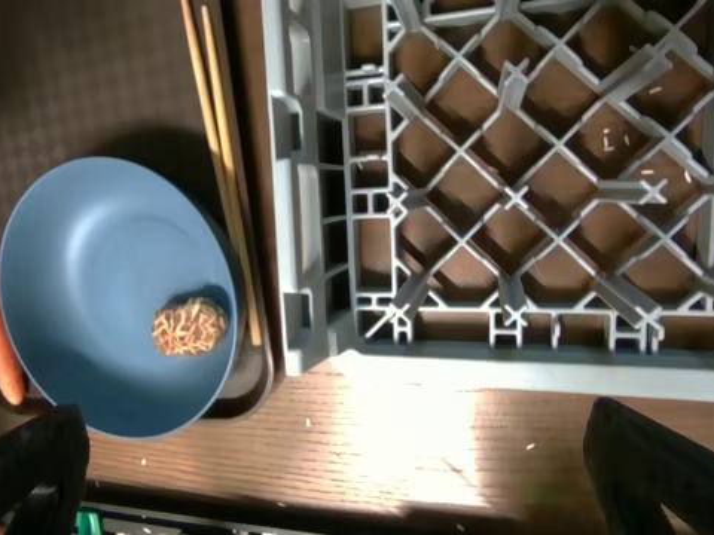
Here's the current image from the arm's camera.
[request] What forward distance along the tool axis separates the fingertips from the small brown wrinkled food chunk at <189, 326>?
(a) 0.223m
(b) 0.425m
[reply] (a)
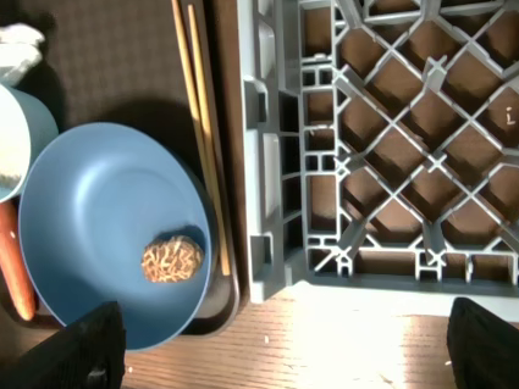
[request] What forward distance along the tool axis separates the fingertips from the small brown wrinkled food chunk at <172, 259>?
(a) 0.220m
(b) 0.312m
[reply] (a)
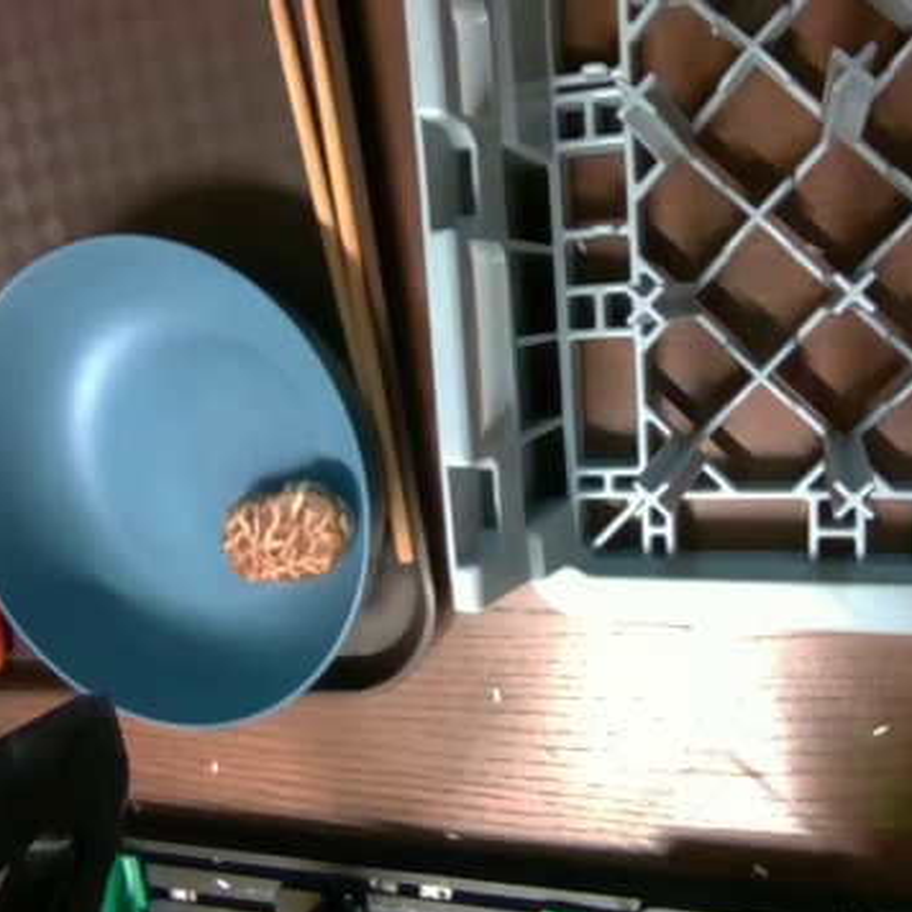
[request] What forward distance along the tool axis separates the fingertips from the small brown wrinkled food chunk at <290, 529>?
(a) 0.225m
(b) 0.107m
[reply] (a)
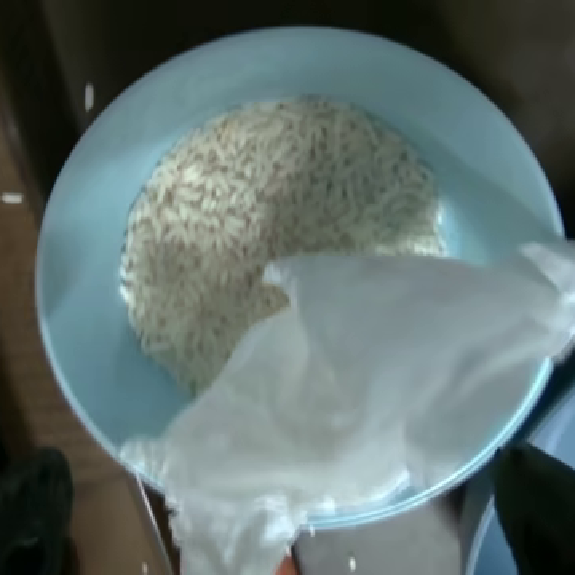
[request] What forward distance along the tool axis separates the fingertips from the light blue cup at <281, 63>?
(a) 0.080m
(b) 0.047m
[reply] (b)
